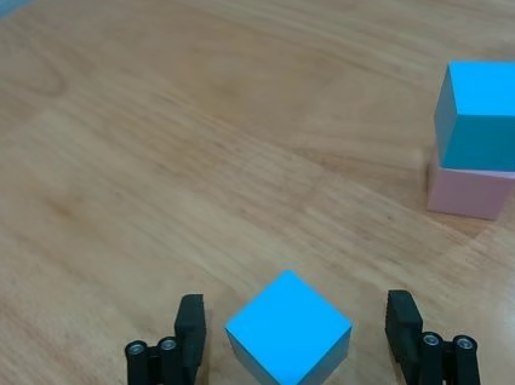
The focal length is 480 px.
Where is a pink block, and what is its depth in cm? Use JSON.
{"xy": [461, 191], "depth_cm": 19.8}
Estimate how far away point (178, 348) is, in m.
0.147
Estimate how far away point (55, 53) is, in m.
0.315
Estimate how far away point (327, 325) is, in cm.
15.4
